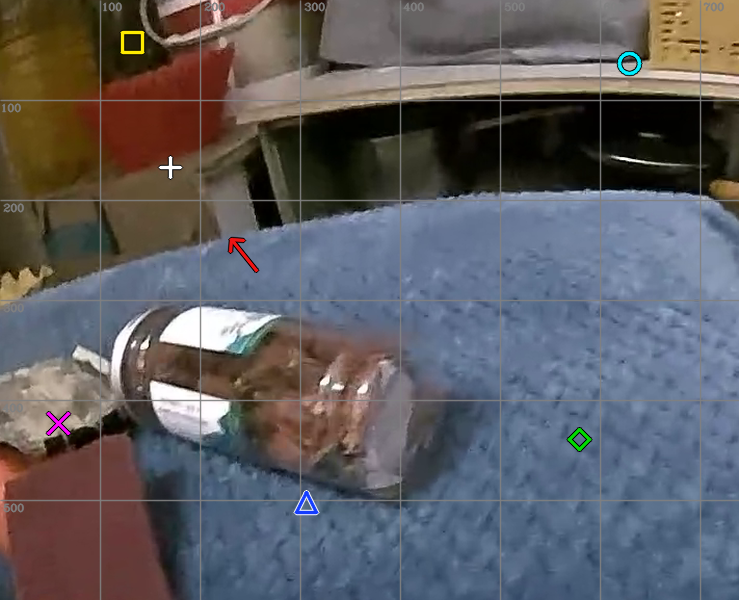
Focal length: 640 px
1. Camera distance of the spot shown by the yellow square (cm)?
It's 103 cm away.
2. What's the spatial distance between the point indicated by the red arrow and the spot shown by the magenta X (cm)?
Roughly 21 cm.
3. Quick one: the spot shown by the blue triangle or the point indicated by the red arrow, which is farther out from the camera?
I think the point indicated by the red arrow.
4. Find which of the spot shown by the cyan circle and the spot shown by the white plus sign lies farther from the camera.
That's the spot shown by the white plus sign.
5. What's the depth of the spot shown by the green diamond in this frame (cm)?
Approximately 22 cm.
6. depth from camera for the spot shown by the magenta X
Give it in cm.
About 27 cm from the camera.
